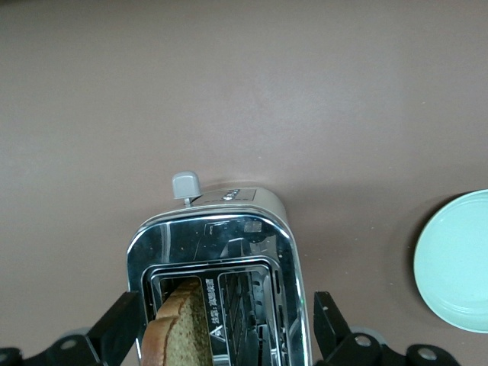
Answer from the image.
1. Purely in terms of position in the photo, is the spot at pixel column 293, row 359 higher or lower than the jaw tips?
lower
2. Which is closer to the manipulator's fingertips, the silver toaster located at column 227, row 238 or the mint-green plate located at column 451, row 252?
the silver toaster
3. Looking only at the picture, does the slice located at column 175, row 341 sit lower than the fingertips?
yes
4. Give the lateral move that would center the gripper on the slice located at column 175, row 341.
4.6 centimetres to the left
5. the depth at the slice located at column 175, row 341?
about 23.3 centimetres
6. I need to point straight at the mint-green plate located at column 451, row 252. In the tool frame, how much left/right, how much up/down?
29.7 centimetres to the right; 5.1 centimetres down
